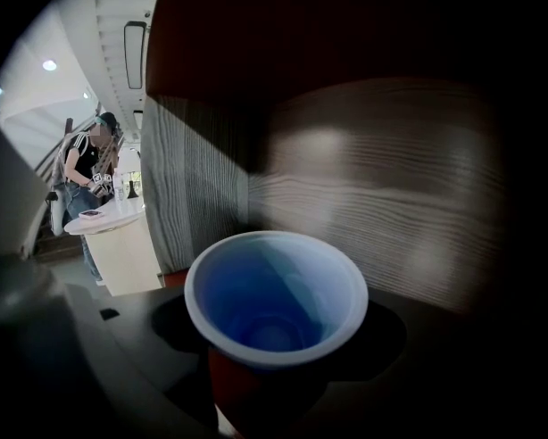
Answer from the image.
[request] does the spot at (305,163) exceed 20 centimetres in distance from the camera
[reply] no
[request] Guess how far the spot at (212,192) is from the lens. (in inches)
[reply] It's about 6.2 inches away.
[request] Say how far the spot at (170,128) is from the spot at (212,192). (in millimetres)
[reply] Around 86 millimetres, point to point.
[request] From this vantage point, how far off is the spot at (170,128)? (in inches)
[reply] It's 4.1 inches away.
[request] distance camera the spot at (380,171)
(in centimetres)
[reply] The depth is 8.0 centimetres.
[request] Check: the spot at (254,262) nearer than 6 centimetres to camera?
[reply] no
